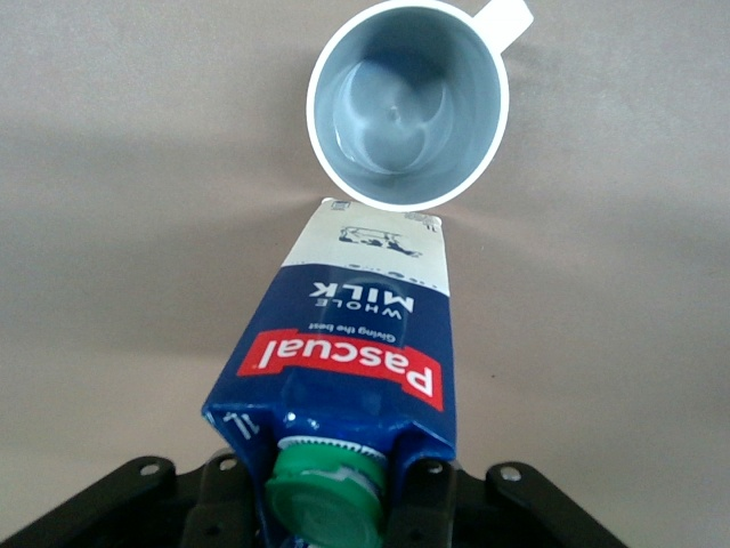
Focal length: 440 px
**Compute the depth of the milk at <348, 343> in camera coordinates. (in inches) Leave out the unit.**
4.7

**Which lies at the greater depth: the green cap at <326, 491> or the cup at <407, 104>?**
cup

**Is the point at <574, 470> at less than 6.9 in from the camera? Yes or no?**
no

**farther from camera: the point at <170, 403> or the point at <297, 133>?**
point at <170, 403>

**what depth is the point at <343, 78> at
(in inches) Leave out the unit.**
9.8

